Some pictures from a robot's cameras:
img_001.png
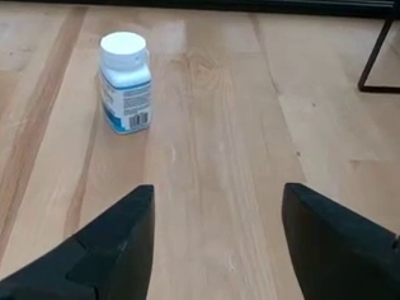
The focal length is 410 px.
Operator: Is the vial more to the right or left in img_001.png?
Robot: left
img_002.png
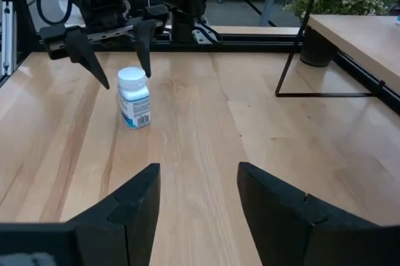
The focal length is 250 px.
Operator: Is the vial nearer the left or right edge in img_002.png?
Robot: left
